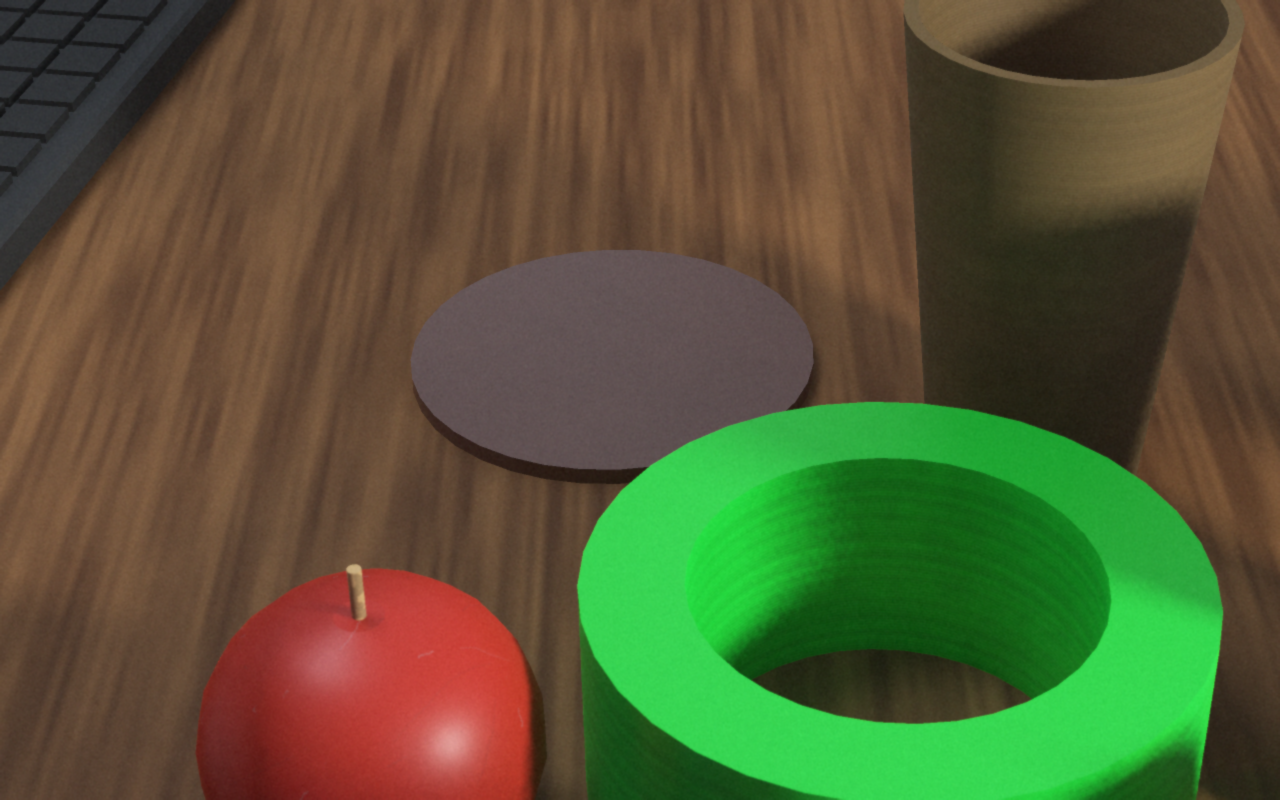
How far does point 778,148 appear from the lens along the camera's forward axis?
2.157 feet

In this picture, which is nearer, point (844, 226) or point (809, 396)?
point (809, 396)

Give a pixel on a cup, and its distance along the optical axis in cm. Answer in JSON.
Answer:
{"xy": [1060, 200], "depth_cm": 45.9}

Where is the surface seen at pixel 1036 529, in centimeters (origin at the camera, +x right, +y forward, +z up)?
(7.5, 44.3, -2.5)

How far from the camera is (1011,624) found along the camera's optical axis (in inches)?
18.10

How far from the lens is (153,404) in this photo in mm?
557

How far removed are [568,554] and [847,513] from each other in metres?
0.075

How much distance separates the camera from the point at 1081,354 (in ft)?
1.583

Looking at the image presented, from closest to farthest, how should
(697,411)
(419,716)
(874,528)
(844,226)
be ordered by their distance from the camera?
(419,716), (874,528), (697,411), (844,226)

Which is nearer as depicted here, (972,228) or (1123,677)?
(1123,677)

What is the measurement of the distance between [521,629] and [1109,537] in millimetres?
126

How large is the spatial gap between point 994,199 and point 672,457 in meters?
0.083

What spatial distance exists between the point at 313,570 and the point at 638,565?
0.346 ft

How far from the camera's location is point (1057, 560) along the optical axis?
0.441 metres

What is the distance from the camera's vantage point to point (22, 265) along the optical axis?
61.2 cm

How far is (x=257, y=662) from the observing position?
39.7 centimetres

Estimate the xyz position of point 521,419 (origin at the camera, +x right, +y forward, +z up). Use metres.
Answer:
(-0.027, 0.541, -0.005)

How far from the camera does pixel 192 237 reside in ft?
2.042
